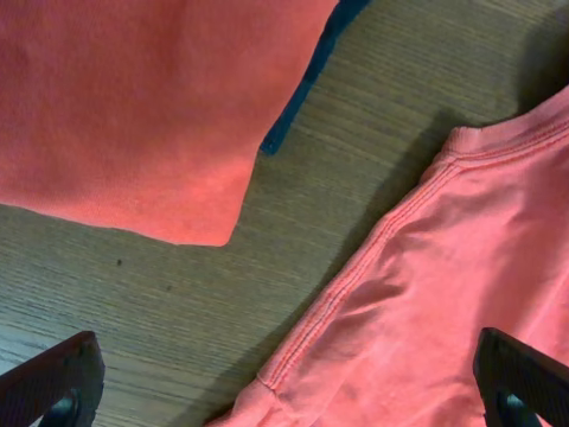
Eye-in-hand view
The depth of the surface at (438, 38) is 21.3 cm.
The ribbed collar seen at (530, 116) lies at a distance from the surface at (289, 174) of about 14.0 cm.
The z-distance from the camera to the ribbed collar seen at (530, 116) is 21.4 cm.
